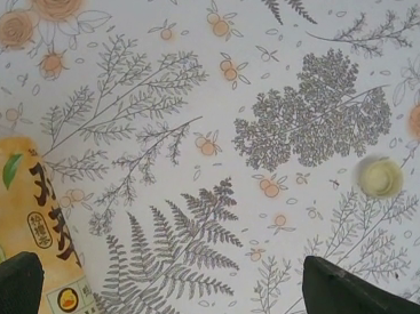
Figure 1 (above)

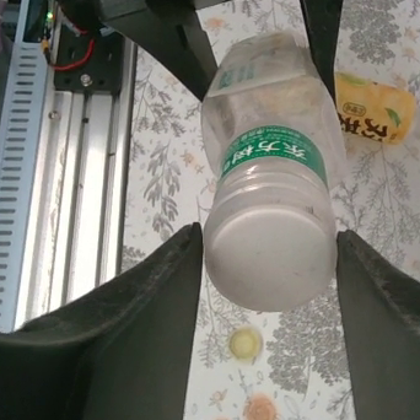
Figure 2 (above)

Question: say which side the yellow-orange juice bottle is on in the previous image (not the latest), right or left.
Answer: left

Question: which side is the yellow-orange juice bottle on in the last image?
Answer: right

